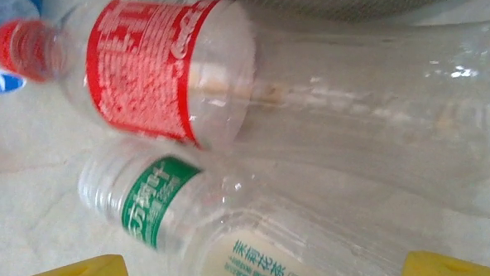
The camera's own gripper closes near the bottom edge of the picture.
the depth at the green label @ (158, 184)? Its depth is about 12.7 cm.
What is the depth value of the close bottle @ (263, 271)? Maybe 9.5 cm.
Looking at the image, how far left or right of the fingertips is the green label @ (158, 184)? For the green label @ (158, 184): 4.1 cm to the left.
